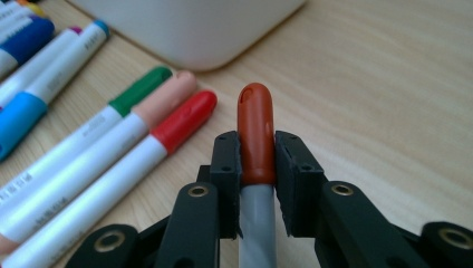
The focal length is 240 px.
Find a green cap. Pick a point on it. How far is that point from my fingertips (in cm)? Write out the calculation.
Where the fingertips would meet: at (255, 148), depth: about 11.2 cm
Green cap: at (143, 86), depth: about 15.6 cm
Forward = object depth - fingertip depth = 15.6 - 11.2 = 4.4 cm
Right of the fingertips: about -6.9 cm
Down from the fingertips: about -3.7 cm
Straight-line distance = sqrt(forward^2 + right^2 + down^2) = sqrt(4.4^2 + (-6.9)^2 + (-3.7)^2) = 9.0 cm
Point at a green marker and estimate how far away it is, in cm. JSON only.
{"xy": [74, 144], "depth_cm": 13.4}
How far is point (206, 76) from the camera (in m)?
0.181
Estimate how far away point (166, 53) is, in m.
0.168
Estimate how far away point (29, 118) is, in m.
0.150
